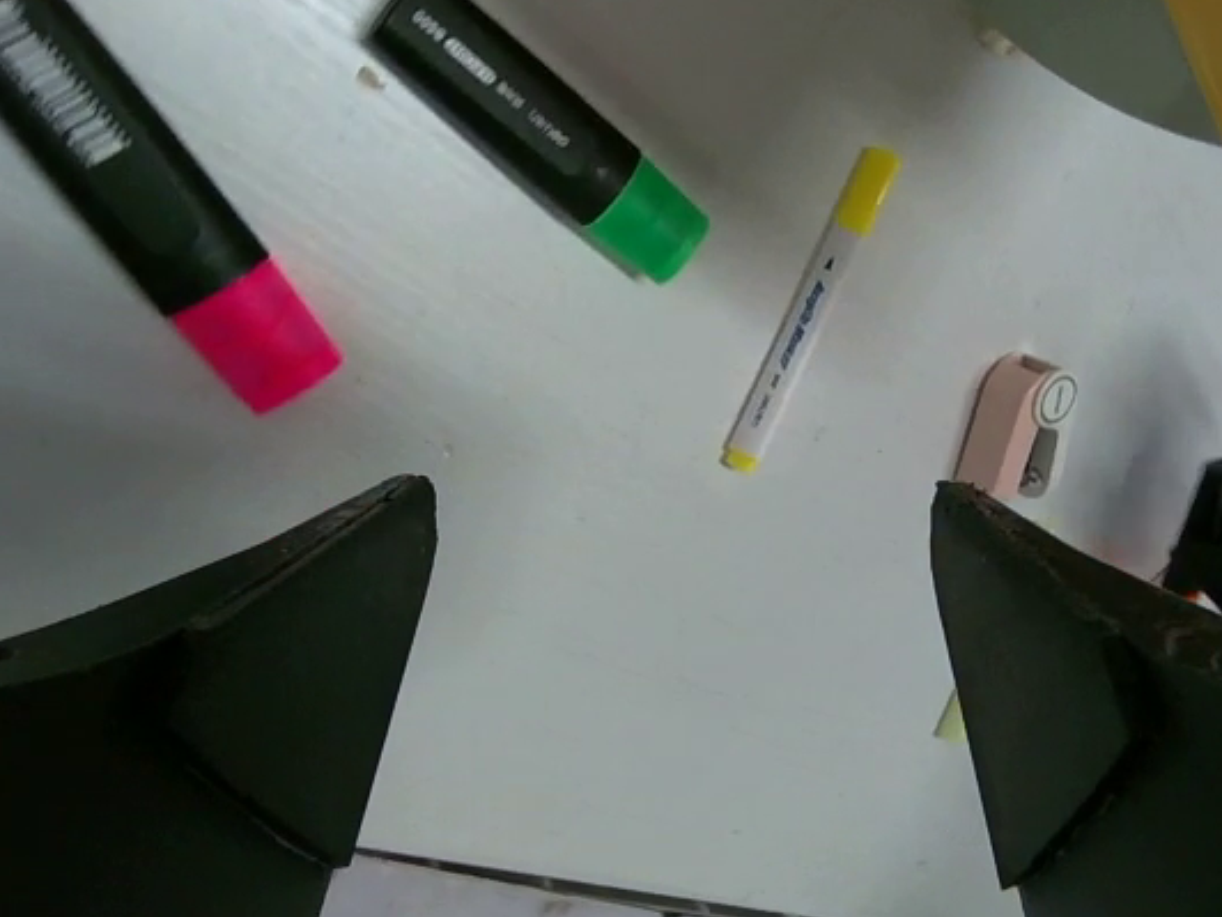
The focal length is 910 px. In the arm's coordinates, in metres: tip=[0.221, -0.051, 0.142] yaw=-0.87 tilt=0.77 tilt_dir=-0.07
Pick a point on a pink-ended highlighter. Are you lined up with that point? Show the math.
Pink-ended highlighter: pixel (67, 99)
Going straight down, the gripper lands at: (429, 318)
Offset right in the image ≈ -0.073 m
Offset up in the image ≈ 0.061 m
Image right, in the arm's axes = (cos(yaw), sin(yaw)) = (cos(-0.87), sin(-0.87)) = (0.645, -0.764)
Image up, in the arm's axes = (-sin(yaw), cos(yaw)) = (0.764, 0.645)
Move = offset right × image right + offset up × image up = -0.073 × (0.645, -0.764) + 0.061 × (0.764, 0.645) = (0.000, 0.095) m
Target = tip + move = (0.221, -0.051) + (0.000, 0.095) = (0.221, 0.044) m
Length of the move = √(0.000² + 0.095²) = 0.095 m
Lined up (within 0.02 m)? 0.095 ≥ 0.02, so no
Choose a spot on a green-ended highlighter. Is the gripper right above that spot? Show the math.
Green-ended highlighter: pixel (439, 42)
Going straight down, the gripper lands at: (429, 318)
Offset right in the image ≈ 0.005 m
Offset up in the image ≈ 0.073 m
Image right, in the arm's axes = (cos(yaw), sin(yaw)) = (cos(-0.87), sin(-0.87)) = (0.645, -0.764)
Image up, in the arm's axes = (-sin(yaw), cos(yaw)) = (0.764, 0.645)
Move = offset right × image right + offset up × image up = 0.005 × (0.645, -0.764) + 0.073 × (0.764, 0.645) = (0.059, 0.043) m
Target = tip + move = (0.221, -0.051) + (0.059, 0.043) = (0.280, -0.008) m
Length of the move = √(0.059² + 0.043²) = 0.073 m
Lined up (within 0.02 m)? 0.073 ≥ 0.02, so no
